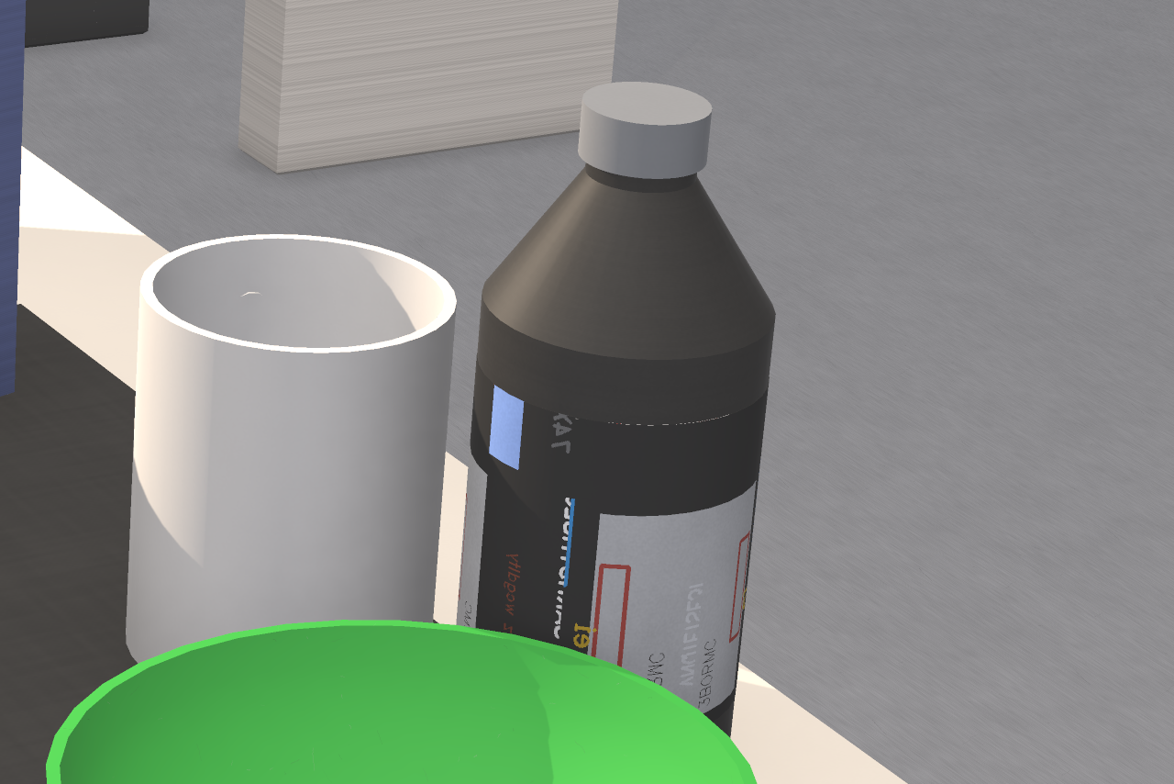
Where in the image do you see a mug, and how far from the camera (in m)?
(286,438), 0.977 m

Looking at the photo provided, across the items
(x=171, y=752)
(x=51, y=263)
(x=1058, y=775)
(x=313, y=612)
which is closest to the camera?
(x=171, y=752)

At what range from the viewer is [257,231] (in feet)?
11.99

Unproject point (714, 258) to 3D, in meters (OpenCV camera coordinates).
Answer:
(0.029, -0.031, 0.947)

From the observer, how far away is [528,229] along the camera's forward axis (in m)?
3.72

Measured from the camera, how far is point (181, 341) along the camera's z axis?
0.98 metres

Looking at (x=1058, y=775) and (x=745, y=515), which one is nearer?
(x=745, y=515)

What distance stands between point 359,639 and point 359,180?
2.85 m

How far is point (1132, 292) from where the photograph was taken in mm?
3693

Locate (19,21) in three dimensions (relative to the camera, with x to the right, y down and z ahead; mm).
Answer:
(-156, -101, 1126)

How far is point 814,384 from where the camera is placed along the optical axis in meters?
3.44

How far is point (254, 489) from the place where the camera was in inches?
38.68

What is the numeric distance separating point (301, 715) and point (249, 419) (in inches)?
2.87

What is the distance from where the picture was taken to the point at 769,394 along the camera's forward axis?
3407 millimetres

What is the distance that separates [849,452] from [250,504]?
7.691 ft

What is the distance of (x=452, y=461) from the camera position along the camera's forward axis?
1.16 metres

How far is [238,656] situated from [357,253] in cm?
12.9
